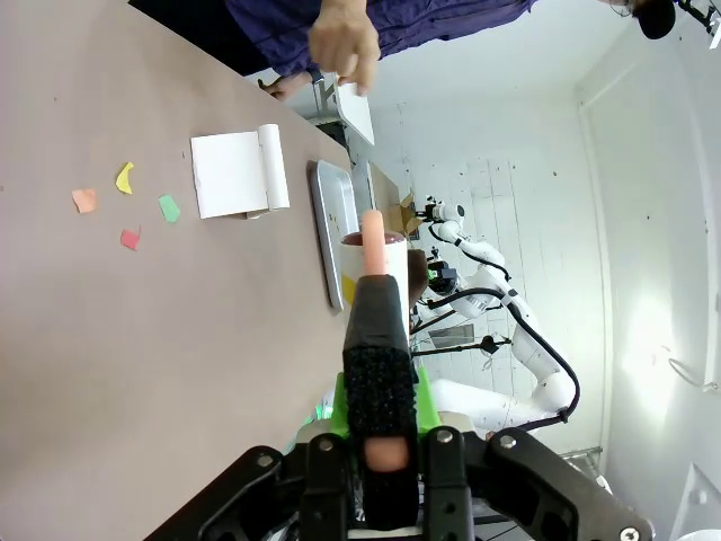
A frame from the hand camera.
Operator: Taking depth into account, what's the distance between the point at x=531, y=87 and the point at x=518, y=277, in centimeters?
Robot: 190.4 centimeters.
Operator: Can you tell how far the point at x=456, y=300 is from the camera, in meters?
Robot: 1.253 meters.
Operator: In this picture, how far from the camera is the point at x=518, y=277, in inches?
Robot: 154.3 inches.
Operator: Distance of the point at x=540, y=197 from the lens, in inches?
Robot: 146.2 inches.
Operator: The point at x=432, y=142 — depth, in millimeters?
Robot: 3948 millimeters.
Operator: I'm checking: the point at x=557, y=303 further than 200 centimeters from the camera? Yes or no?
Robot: Yes.
